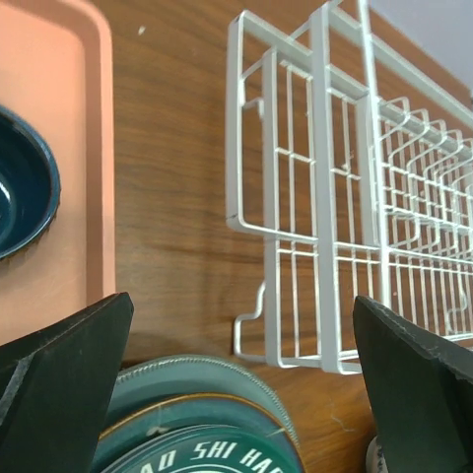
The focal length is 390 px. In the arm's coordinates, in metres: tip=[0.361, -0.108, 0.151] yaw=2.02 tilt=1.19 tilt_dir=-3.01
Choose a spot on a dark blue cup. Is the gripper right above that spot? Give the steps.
Dark blue cup: pixel (0, 179)
Spot straight below the gripper: (115, 314)
Gap right in the image: about -0.076 m
Gap up in the image: about 0.063 m
Image right, in the arm's axes = (cos(yaw), sin(yaw)) = (cos(2.02), sin(2.02)) = (-0.434, 0.901)
Image up, in the arm's axes = (-sin(yaw), cos(yaw)) = (-0.901, -0.434)
Move = gap right * image right + gap up * image up = -0.076 * (-0.434, 0.901) + 0.063 * (-0.901, -0.434) = (-0.024, -0.096) m
New position = tip + move = (0.361, -0.108) + (-0.024, -0.096) = (0.337, -0.204) m
Length of the move = sqrt((-0.024)^2 + (-0.096)^2) = 0.099 m
Lined up (within 0.02 m)? 0.099 >= 0.02, so no
